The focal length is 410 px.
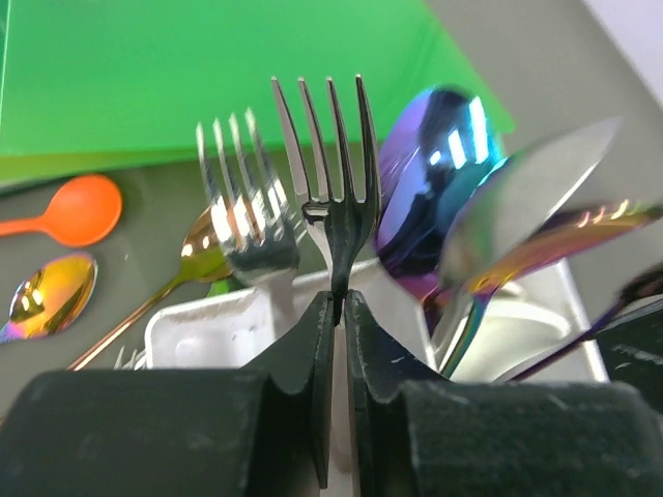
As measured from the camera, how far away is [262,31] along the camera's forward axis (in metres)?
0.222

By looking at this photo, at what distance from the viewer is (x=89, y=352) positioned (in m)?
0.214

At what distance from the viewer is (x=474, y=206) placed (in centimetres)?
10.5

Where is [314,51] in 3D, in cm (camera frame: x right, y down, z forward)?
(-1.3, -11.1, 22.5)

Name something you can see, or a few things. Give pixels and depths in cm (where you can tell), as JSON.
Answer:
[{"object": "rainbow spoon", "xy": [47, 295], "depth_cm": 20.6}, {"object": "dark fork", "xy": [352, 221], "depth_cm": 13.2}, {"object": "orange spoon", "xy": [73, 210], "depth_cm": 22.7}, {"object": "white bin", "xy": [207, 326], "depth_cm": 17.9}, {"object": "silver fork", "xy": [243, 223]}]

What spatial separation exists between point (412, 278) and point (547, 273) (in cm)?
4.7

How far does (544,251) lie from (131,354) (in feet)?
0.694

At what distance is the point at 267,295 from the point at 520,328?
93mm

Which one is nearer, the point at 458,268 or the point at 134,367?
the point at 458,268

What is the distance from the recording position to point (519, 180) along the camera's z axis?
9.4cm

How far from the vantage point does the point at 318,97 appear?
0.204 metres

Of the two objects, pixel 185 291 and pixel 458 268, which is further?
pixel 185 291

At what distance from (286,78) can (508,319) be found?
0.512 ft

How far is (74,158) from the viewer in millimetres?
145

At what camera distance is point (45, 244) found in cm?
22.6

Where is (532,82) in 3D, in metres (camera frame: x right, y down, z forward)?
(0.183, -0.156, 0.374)

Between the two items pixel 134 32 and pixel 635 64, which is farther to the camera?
pixel 635 64

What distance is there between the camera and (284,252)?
0.155m
